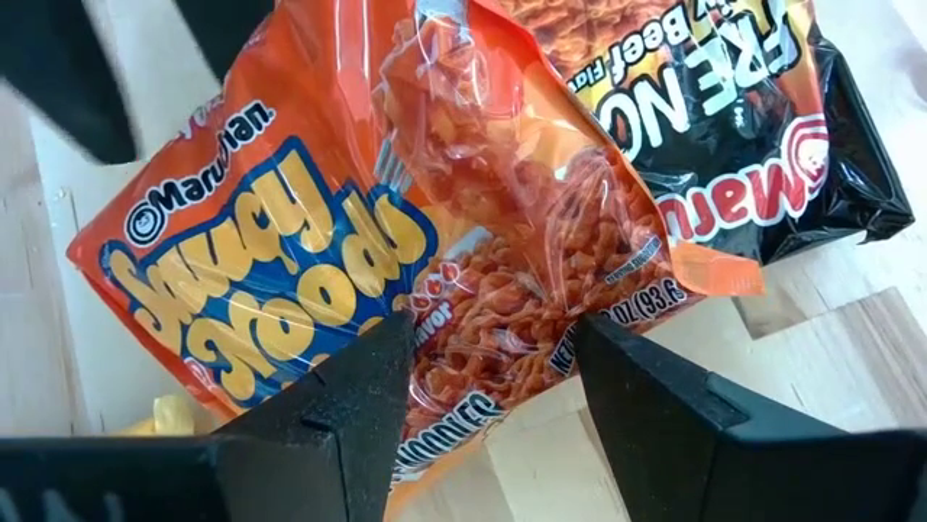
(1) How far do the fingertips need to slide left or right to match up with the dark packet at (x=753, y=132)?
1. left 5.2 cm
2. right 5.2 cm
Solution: 2. right 5.2 cm
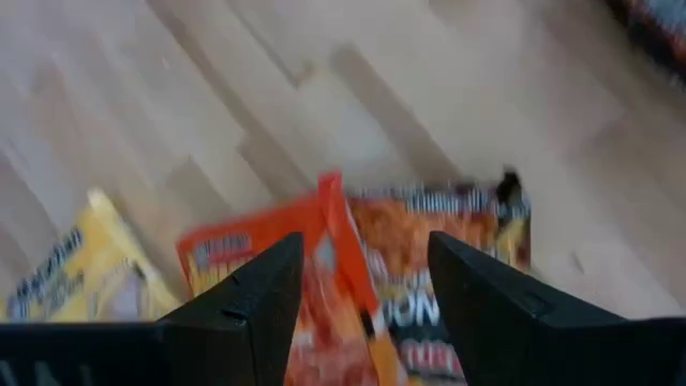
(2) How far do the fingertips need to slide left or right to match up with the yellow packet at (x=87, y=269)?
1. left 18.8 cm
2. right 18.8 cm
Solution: 1. left 18.8 cm
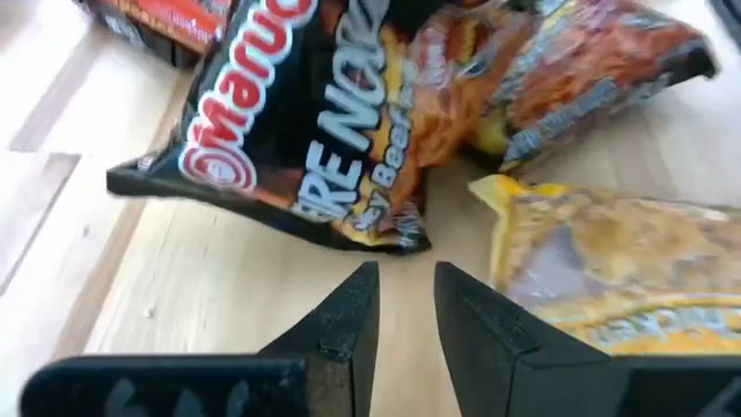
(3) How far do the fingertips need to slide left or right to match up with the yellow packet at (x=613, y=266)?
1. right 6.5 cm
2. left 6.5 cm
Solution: 1. right 6.5 cm
